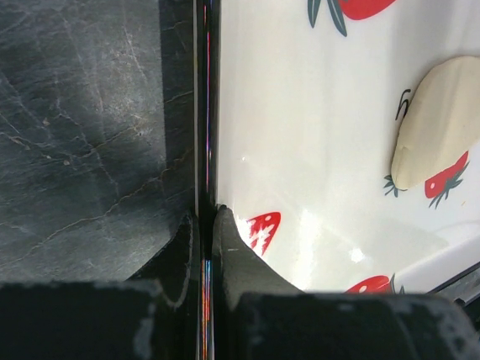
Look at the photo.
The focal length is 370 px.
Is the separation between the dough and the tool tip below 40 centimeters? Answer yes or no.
Yes
